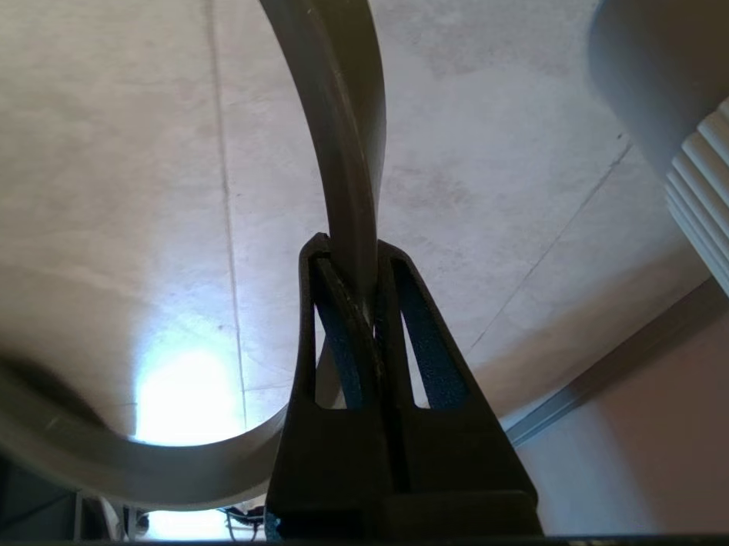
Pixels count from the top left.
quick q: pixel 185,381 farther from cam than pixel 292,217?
Yep.
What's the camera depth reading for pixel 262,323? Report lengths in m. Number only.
0.520
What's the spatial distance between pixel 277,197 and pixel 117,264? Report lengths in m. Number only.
0.147
